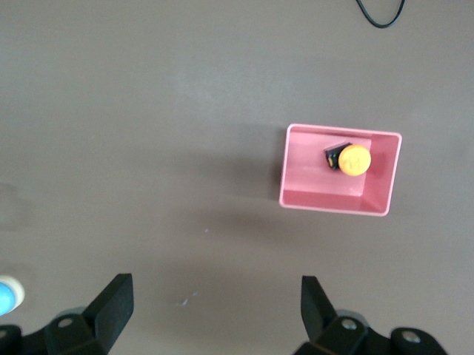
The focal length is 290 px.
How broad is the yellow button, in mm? 39
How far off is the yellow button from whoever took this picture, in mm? 352
